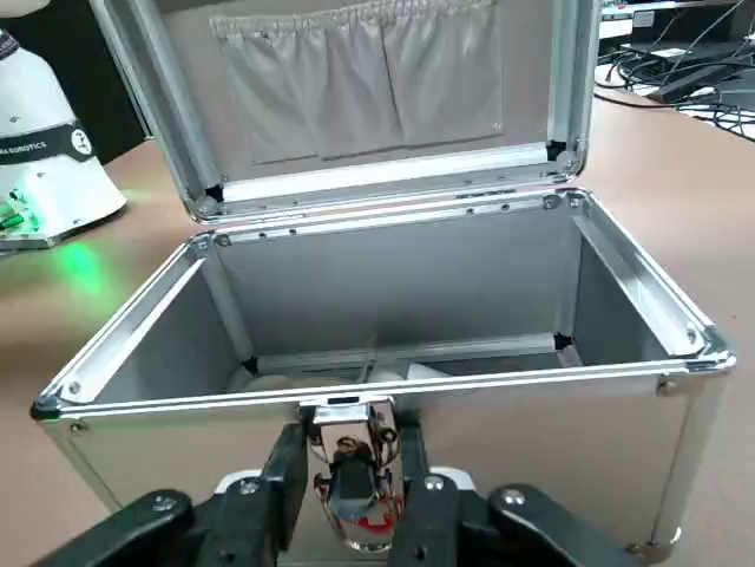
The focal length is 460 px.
**Question:** Move the jaws to point at the latch located at 354,480: how far each way?
**Answer:** 1 millimeter to the right, then 6 millimeters down

**Question:** How far does the latch located at 354,480 lie from the point of view of this shot?
**Answer:** roughly 145 millimeters

